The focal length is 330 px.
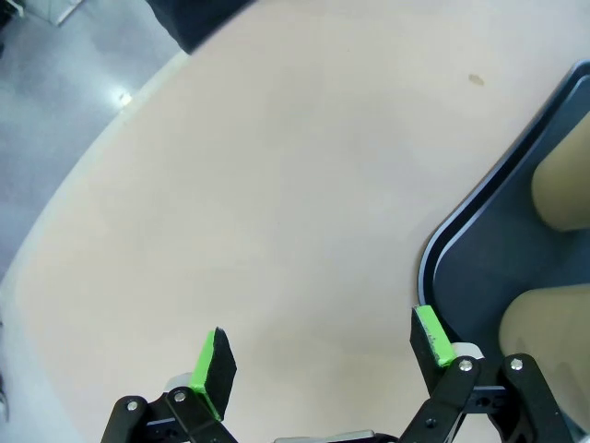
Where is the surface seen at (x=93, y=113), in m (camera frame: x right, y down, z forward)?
(-1.068, -0.594, 1.508)

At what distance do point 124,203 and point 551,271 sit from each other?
42.4 cm

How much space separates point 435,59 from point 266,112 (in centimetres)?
17.3

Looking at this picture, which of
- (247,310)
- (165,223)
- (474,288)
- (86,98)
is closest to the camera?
(474,288)

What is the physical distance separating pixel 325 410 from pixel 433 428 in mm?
227

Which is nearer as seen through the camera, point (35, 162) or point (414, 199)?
point (414, 199)

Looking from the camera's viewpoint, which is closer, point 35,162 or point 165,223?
point 165,223

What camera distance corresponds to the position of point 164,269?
0.309m

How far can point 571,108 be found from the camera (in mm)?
236

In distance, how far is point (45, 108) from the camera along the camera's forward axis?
163.3cm

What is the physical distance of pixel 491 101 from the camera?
258 millimetres

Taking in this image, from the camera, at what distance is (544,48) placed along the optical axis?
24.9cm

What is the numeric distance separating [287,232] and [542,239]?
0.227 m

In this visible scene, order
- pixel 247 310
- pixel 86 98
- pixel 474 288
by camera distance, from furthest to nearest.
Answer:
1. pixel 86 98
2. pixel 247 310
3. pixel 474 288

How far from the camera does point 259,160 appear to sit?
0.300 m

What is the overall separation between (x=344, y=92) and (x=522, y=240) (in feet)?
0.677

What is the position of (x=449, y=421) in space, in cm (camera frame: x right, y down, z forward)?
(3.6, 4.5, 6.1)

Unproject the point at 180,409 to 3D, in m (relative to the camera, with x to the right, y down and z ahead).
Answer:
(-0.032, 0.053, 0.082)

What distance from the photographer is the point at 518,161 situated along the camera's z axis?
0.244m

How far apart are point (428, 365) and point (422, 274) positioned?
158mm

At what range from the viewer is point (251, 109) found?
0.310 m

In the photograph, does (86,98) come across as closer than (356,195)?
No

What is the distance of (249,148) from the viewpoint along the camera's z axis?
0.304 meters
